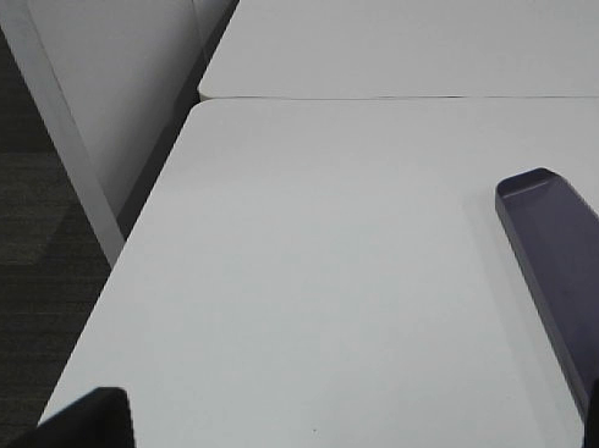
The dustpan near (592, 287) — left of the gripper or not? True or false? False.
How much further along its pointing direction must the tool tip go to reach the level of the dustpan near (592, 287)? I'd say 0.336m.
